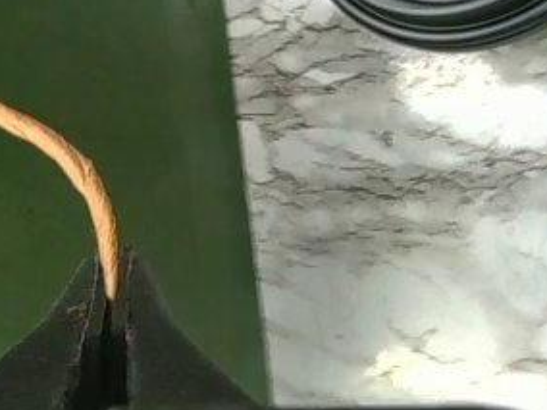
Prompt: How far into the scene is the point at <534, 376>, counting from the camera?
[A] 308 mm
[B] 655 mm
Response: A

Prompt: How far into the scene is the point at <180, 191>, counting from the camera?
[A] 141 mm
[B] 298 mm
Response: B

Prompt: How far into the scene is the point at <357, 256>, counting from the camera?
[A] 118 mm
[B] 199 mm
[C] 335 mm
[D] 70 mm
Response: C

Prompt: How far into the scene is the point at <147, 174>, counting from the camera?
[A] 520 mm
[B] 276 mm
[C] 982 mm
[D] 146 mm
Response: B

